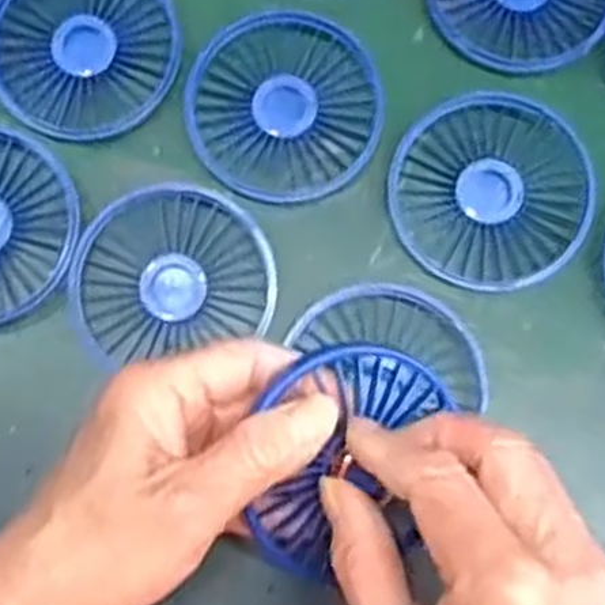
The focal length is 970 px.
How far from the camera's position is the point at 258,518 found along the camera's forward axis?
1.175 ft

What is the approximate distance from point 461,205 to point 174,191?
0.128m

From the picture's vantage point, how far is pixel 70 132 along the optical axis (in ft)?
1.433

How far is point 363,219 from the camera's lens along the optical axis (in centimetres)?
44.0

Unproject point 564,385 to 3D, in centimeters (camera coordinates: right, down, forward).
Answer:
(11.5, 3.6, 43.4)

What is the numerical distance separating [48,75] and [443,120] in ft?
0.597

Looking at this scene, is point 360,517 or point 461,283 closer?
point 360,517

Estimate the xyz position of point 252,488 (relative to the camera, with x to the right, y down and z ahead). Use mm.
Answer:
(-17, 62, 329)

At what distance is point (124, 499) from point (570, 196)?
23.7cm

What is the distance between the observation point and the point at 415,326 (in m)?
0.440

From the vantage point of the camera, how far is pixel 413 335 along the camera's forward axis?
43.9 centimetres

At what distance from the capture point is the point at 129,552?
31.3 centimetres

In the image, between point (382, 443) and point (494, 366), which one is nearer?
point (382, 443)

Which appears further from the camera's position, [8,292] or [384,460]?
[8,292]

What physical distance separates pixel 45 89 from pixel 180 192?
3.28 inches

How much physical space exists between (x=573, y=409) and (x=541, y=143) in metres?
0.118

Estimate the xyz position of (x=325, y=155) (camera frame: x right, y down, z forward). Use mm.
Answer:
(11, -67, 440)

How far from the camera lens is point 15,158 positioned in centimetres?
42.8

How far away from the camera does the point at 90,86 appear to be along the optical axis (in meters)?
0.438

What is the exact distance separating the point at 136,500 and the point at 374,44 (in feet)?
0.806

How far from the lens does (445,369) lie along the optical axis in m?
0.435
